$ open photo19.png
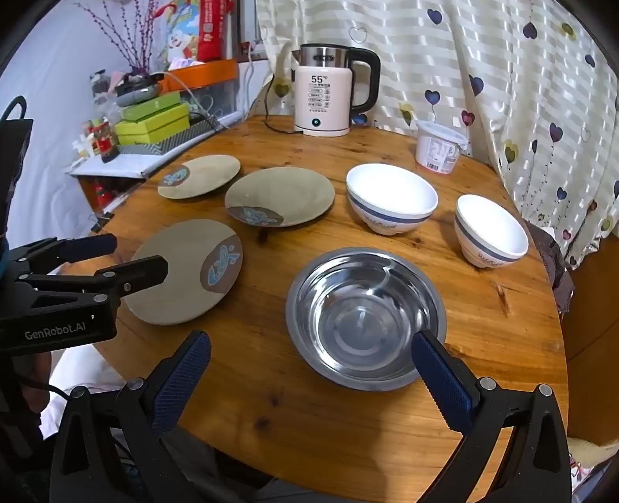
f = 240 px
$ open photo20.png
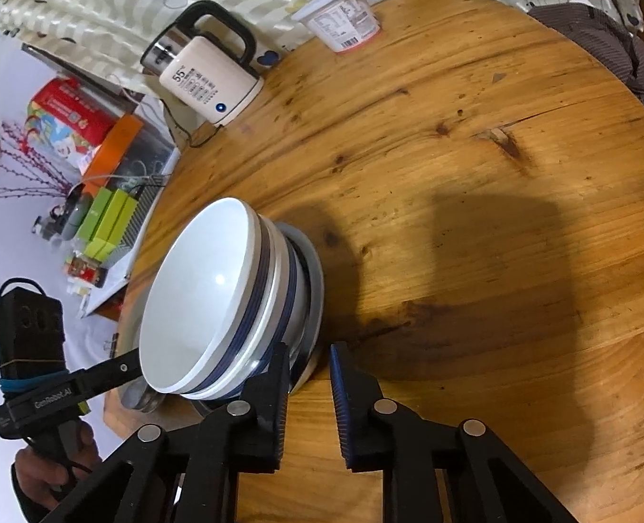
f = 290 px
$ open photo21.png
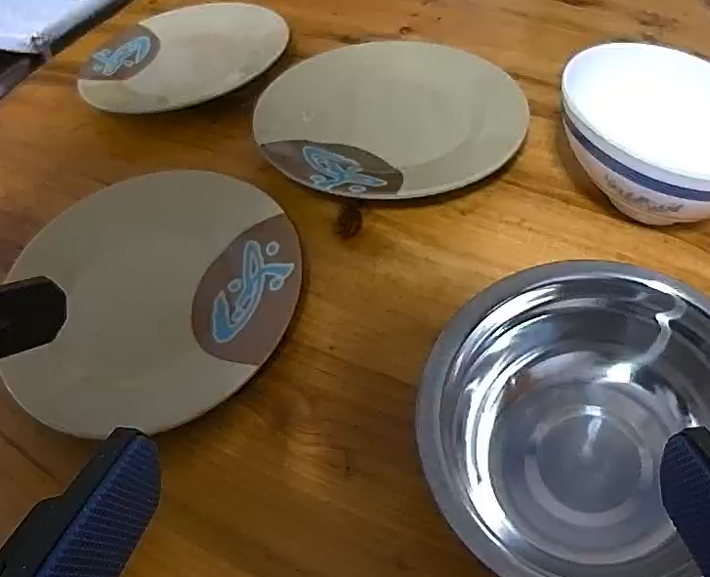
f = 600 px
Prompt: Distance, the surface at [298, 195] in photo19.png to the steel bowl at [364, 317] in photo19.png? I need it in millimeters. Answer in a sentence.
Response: The Euclidean distance from the surface at [298, 195] in photo19.png to the steel bowl at [364, 317] in photo19.png measures 196 millimeters.

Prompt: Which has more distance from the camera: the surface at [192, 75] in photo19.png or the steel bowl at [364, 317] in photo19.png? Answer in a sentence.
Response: Ranking the steel bowl at [364, 317] in photo19.png and the surface at [192, 75] in photo19.png by depth, the farther comes out as the surface at [192, 75] in photo19.png.

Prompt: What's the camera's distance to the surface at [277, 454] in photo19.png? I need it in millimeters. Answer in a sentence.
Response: The depth of the surface at [277, 454] in photo19.png is 128 millimeters.

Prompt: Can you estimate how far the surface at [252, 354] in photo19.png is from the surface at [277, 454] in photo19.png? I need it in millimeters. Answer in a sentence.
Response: Between the surface at [277, 454] in photo19.png and the surface at [252, 354] in photo19.png, the distance is 88 millimeters.

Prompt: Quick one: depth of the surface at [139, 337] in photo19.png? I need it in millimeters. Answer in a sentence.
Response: Along the camera's viewing axis, the surface at [139, 337] in photo19.png is 186 millimeters out.

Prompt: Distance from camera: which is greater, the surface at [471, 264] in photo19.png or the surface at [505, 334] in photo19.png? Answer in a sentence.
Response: Between the surface at [471, 264] in photo19.png and the surface at [505, 334] in photo19.png, the object deeper in the scene is the surface at [471, 264] in photo19.png.

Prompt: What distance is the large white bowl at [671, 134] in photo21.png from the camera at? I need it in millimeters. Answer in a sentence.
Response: The large white bowl at [671, 134] in photo21.png appears at a camera distance of 273 millimeters.

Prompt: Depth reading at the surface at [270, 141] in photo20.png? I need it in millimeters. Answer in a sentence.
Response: Along the camera's viewing axis, the surface at [270, 141] in photo20.png is 341 millimeters out.

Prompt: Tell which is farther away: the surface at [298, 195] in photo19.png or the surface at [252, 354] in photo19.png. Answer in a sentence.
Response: Comparing the surface at [252, 354] in photo19.png and the surface at [298, 195] in photo19.png, the more distant object is the surface at [298, 195] in photo19.png.

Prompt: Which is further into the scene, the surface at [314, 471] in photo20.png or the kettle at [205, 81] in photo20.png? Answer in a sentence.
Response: Of the surface at [314, 471] in photo20.png and the kettle at [205, 81] in photo20.png, the one sitting further away is the kettle at [205, 81] in photo20.png.

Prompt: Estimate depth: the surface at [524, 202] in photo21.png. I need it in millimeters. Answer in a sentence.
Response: The surface at [524, 202] in photo21.png has a depth from the camera of 289 millimeters.

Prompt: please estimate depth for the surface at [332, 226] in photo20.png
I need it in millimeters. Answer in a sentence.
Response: The surface at [332, 226] in photo20.png is at a depth of 207 millimeters.

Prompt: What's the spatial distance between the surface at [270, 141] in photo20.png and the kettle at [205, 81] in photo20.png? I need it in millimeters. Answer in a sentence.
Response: The distance separating the surface at [270, 141] in photo20.png and the kettle at [205, 81] in photo20.png is roughly 256 millimeters.

